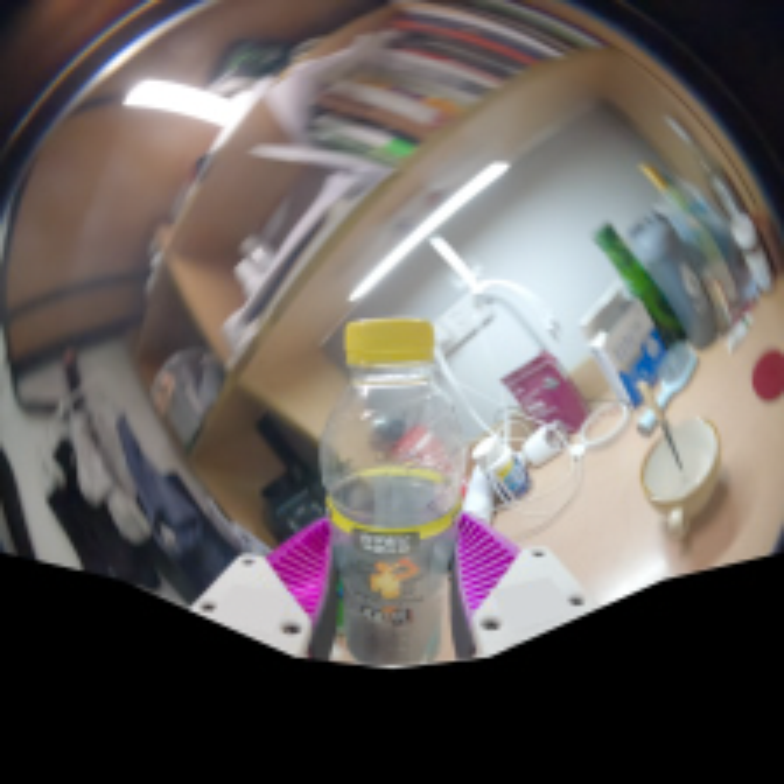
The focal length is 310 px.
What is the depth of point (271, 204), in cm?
60.7
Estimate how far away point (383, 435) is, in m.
0.09
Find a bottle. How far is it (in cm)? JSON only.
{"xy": [393, 446], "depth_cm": 9.0}
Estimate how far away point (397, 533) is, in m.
0.09
